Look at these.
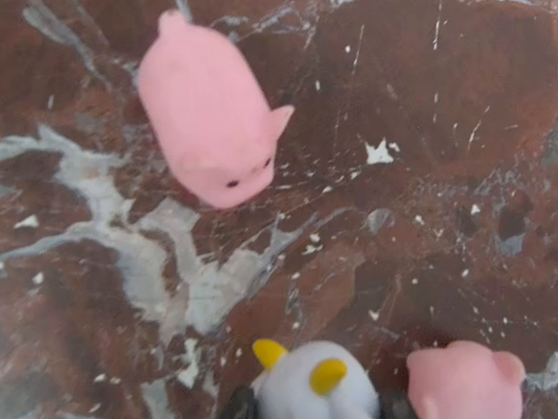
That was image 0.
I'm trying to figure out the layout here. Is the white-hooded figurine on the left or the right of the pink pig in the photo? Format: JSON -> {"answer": "right"}
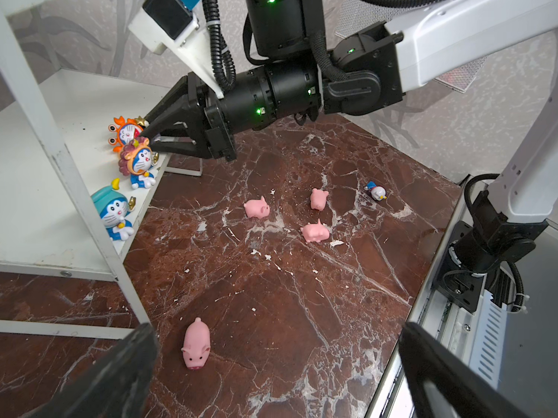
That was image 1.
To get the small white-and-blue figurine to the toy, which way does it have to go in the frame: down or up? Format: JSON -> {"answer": "down"}
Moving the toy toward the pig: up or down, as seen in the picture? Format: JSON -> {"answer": "up"}
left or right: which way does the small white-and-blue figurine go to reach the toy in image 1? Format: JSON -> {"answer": "left"}
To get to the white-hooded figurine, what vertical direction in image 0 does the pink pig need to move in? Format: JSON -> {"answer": "down"}
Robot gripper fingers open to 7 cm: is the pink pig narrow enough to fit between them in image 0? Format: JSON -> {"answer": true}
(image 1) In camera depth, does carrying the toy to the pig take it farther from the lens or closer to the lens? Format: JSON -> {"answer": "farther"}
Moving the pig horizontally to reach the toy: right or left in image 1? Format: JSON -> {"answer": "left"}
